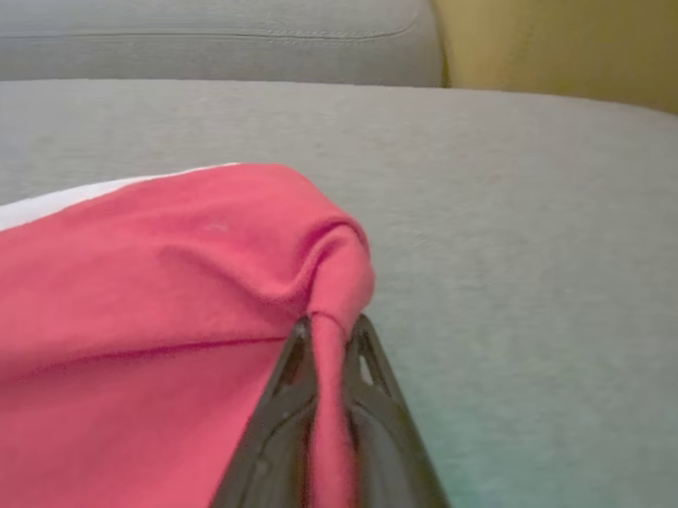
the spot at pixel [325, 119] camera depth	25.9 centimetres
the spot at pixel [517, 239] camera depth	20.5 centimetres
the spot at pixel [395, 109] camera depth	27.2 centimetres
